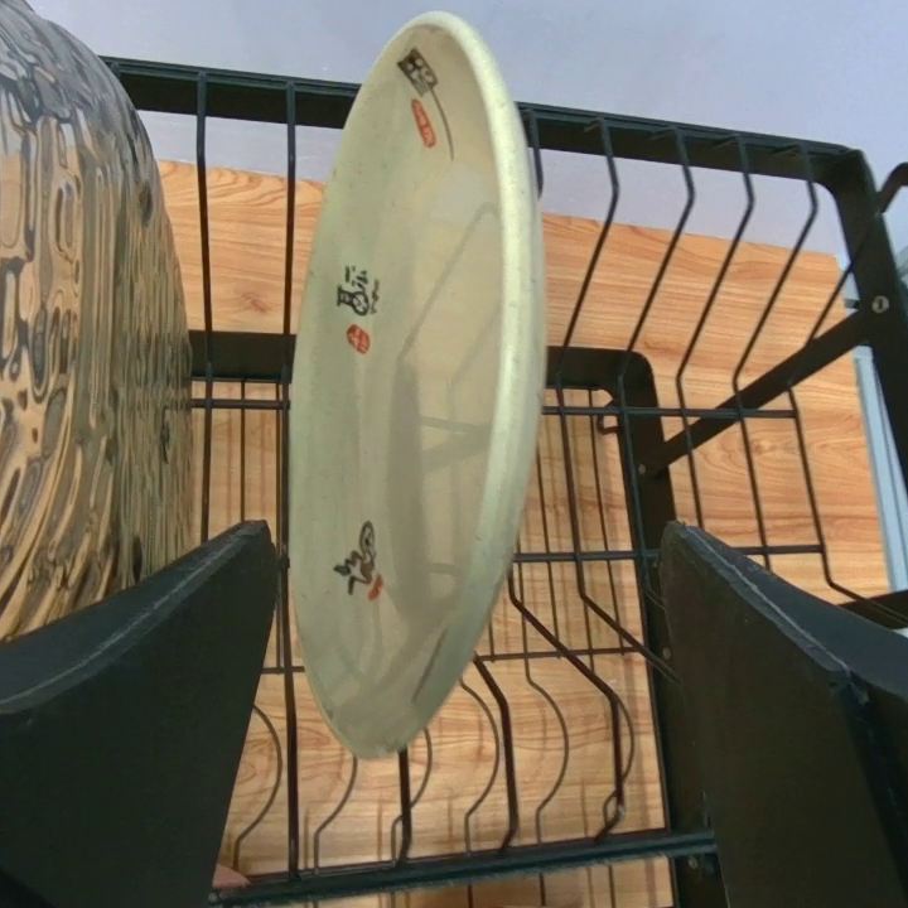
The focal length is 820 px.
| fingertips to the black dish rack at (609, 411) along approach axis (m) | 0.209 |
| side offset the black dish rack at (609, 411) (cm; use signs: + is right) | +7.3 |
